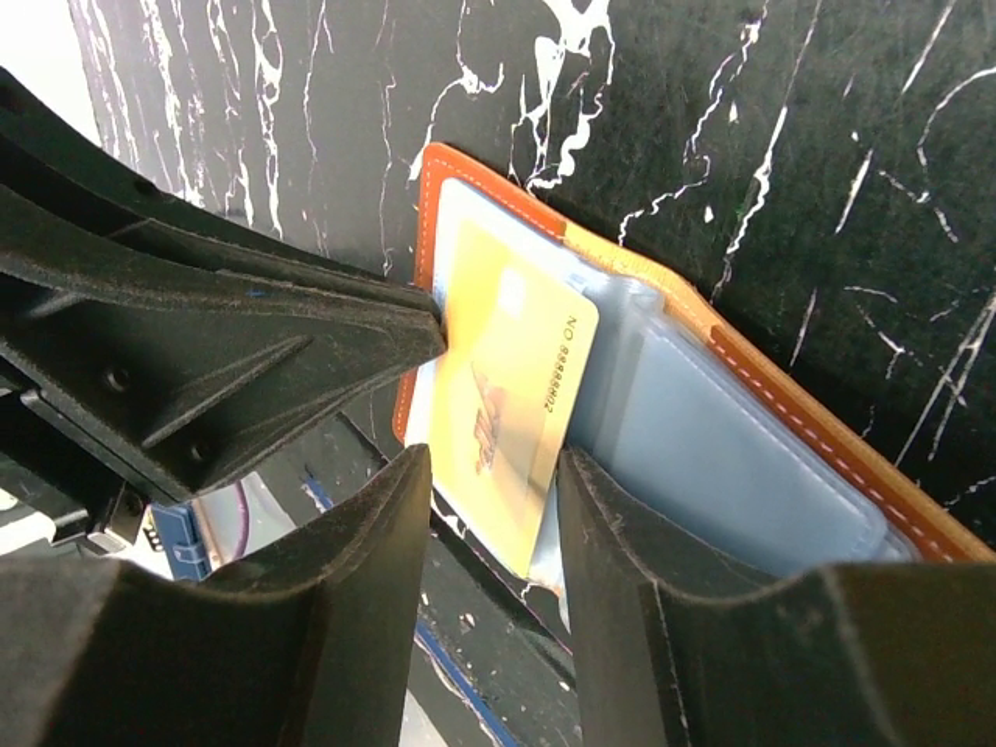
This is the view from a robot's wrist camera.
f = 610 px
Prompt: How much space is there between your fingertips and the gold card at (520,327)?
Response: about 0.033 m

